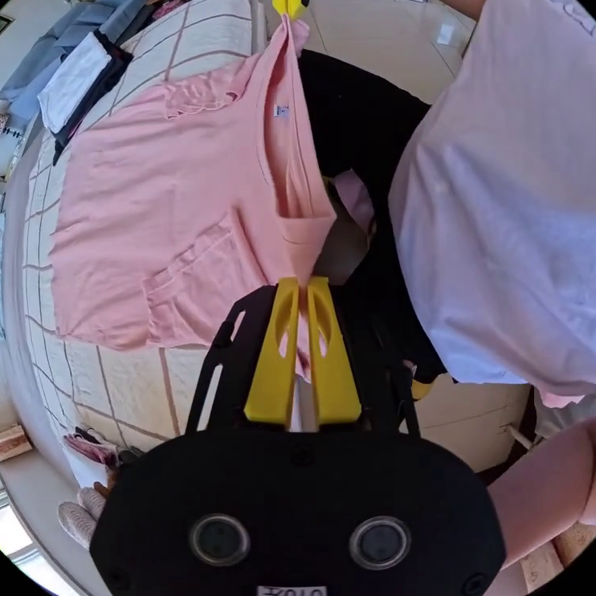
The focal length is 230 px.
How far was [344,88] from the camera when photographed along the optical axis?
0.921 feet

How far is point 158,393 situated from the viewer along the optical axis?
0.33 metres

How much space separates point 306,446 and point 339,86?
0.47 m

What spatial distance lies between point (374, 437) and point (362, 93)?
45.6 cm

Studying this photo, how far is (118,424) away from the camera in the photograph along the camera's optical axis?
37.0 centimetres

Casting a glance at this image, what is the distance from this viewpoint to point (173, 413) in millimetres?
329

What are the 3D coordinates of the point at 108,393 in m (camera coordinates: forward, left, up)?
(0.365, 0.415, -0.220)

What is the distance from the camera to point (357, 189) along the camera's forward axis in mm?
486

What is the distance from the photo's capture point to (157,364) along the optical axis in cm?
32.6

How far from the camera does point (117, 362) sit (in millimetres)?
346

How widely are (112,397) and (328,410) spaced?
536 millimetres

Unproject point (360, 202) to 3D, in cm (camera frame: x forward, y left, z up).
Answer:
(48.9, -14.8, 22.3)

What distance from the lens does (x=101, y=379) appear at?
0.36 m

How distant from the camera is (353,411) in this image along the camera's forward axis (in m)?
0.07

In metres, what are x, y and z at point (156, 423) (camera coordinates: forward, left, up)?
(0.340, 0.265, -0.242)
